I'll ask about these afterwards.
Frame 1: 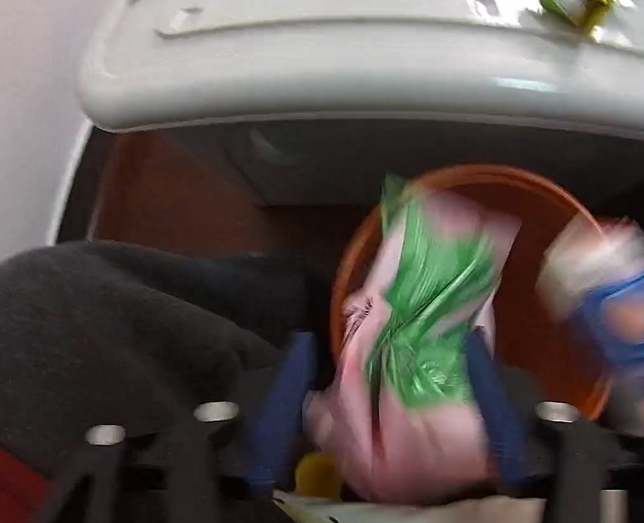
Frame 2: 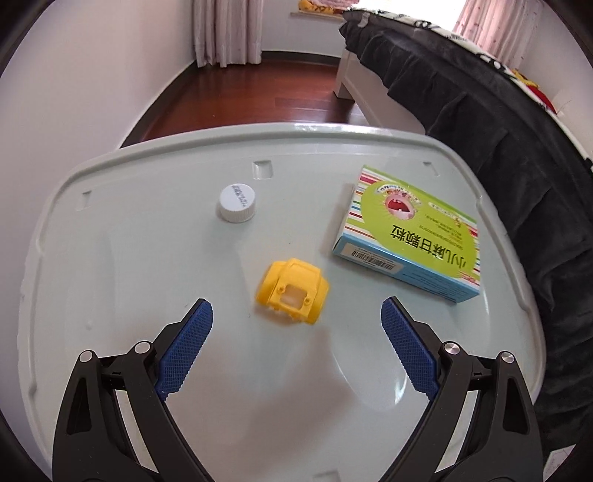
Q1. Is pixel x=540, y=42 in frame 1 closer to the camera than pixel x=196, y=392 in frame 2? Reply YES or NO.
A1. NO

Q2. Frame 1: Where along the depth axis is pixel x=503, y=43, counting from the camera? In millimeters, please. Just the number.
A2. 210

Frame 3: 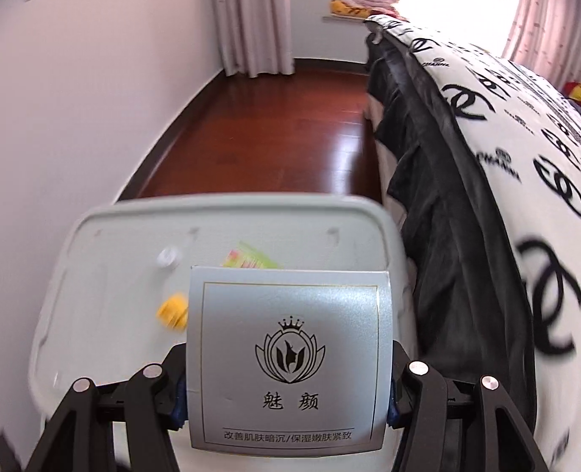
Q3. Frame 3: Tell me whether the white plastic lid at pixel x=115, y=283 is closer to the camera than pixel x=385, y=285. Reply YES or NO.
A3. NO

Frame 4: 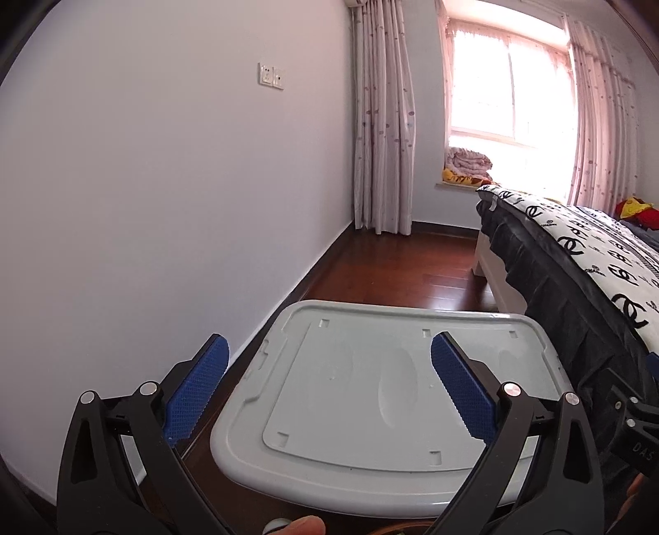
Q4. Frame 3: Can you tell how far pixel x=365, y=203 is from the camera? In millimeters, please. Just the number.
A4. 424

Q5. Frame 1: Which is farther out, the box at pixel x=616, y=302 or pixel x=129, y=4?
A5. pixel x=129, y=4

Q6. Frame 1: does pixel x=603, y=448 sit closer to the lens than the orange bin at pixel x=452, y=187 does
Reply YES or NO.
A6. YES

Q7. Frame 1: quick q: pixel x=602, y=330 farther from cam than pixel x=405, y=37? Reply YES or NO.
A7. NO

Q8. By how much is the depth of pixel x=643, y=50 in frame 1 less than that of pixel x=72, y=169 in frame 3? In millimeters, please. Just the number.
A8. 400

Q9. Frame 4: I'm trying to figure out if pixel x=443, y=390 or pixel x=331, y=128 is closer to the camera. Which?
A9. pixel x=443, y=390

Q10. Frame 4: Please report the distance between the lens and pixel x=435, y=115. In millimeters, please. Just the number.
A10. 1643

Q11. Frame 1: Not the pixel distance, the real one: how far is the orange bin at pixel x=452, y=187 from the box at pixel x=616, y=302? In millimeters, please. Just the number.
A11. 177

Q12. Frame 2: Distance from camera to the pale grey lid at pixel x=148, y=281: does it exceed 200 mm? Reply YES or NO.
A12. NO

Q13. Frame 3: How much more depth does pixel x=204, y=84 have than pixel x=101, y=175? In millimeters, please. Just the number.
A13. 615

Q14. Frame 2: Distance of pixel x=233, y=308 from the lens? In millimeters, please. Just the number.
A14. 155

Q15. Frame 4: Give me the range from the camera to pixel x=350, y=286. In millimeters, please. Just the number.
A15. 1391

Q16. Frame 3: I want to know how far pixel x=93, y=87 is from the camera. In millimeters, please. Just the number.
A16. 582

